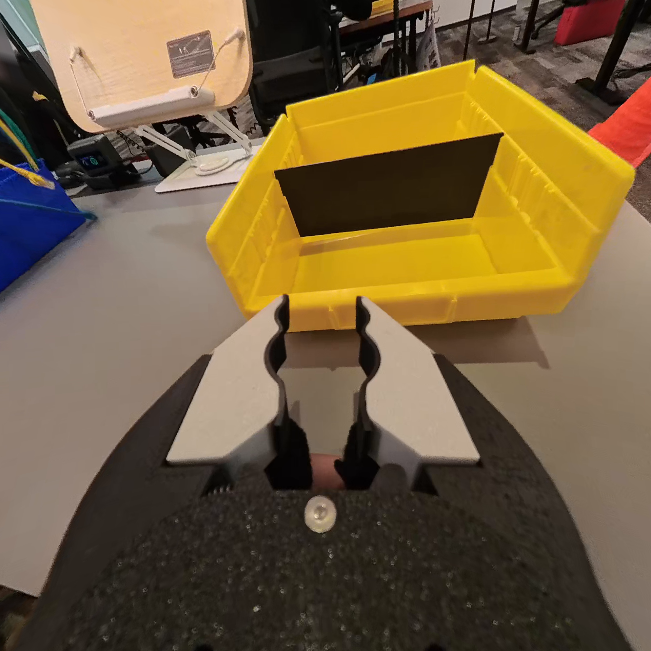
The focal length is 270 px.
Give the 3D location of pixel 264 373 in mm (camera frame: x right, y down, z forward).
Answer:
(-19, 15, 85)

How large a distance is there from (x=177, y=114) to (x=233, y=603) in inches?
21.54

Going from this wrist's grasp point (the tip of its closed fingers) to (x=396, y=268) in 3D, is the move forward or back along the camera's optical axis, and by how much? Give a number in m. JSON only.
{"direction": "forward", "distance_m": 0.108}

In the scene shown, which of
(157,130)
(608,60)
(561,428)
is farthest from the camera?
(157,130)

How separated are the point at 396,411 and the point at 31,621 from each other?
2.92 inches

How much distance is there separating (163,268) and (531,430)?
1.328 feet

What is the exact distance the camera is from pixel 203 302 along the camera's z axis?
29.0 cm

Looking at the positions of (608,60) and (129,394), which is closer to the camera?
(129,394)

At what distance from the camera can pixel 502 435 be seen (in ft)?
0.221

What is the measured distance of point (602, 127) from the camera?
1320mm

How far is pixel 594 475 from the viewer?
0.137 m

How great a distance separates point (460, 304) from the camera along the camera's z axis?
0.169 metres

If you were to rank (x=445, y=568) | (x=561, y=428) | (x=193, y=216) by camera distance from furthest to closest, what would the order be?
(x=193, y=216) → (x=561, y=428) → (x=445, y=568)

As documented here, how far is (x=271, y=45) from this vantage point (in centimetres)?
144.7

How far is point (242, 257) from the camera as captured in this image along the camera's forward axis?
191mm

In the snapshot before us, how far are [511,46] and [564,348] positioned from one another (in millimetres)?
4819

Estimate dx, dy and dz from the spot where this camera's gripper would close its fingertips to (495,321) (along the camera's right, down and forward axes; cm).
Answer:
(12.8, 1.2, 5.3)

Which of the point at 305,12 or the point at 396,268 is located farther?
the point at 305,12

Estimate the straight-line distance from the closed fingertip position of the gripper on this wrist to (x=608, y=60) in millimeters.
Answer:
2988

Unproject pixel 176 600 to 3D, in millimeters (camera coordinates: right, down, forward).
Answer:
(-22, 41, 40)

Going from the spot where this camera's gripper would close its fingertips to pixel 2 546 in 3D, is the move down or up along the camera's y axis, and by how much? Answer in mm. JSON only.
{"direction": "down", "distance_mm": 155}

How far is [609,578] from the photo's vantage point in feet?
0.378

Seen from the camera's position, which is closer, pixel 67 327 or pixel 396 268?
pixel 396 268

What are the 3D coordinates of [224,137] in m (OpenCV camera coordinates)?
(-1.042, -1.939, 2.822)

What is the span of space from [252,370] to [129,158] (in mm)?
793

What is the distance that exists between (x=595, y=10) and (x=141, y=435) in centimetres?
466.4

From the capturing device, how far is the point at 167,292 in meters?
0.316
